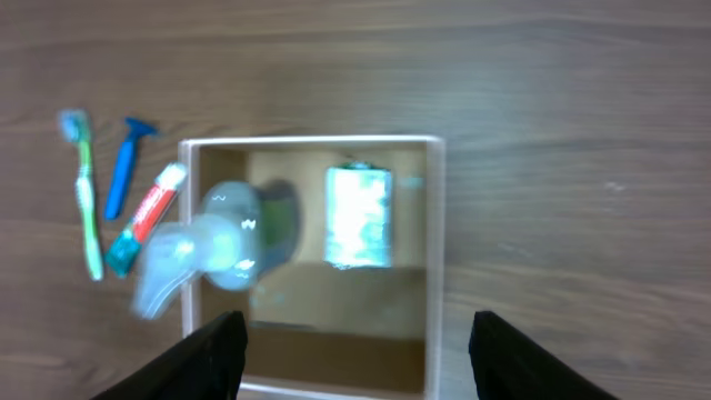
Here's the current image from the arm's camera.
> How far must the jaws travel forward to reach the level of the toothbrush at pixel (72, 117) in inches? Number only.
12.3
> How far ahead of the fingertips is the box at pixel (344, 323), measured along the gripper's pointing direction in inches? Number only.
7.9
> How far laterally do the gripper fingers have to travel to be aligned with the toothbrush at pixel (72, 117) in inches?
left 12.0
